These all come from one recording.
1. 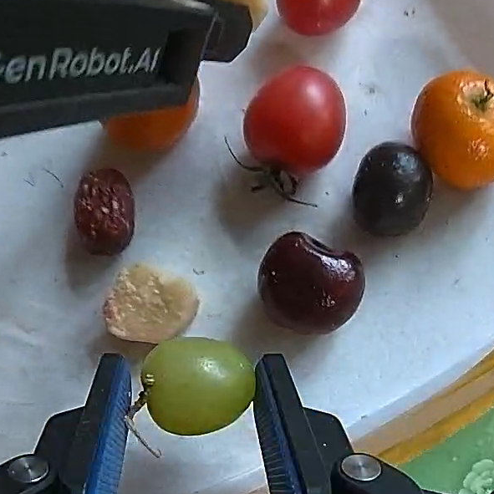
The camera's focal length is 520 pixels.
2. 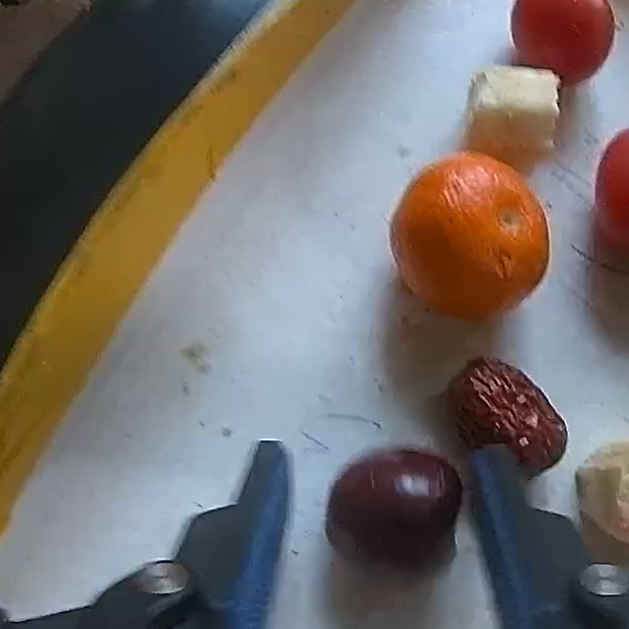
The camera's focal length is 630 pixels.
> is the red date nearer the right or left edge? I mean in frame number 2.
right
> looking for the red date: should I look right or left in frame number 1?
left
